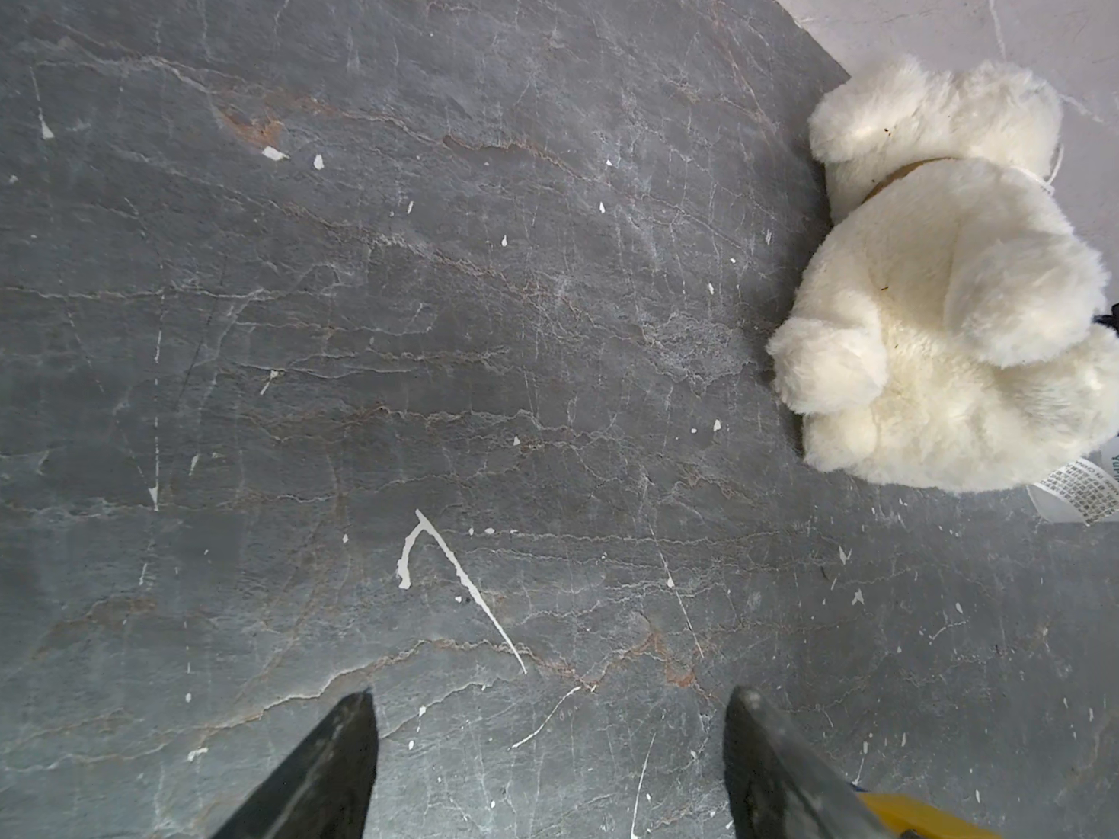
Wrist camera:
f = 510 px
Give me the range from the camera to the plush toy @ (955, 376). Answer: 24.6 centimeters.
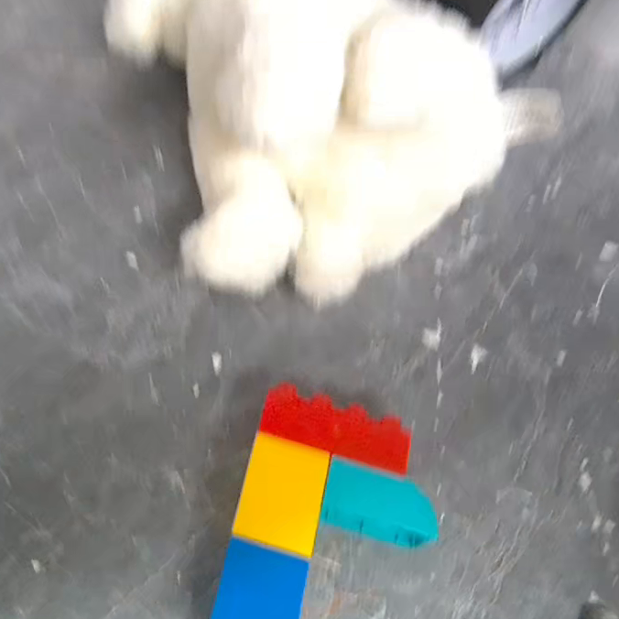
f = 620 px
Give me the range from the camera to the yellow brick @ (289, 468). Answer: 25.0 centimeters.
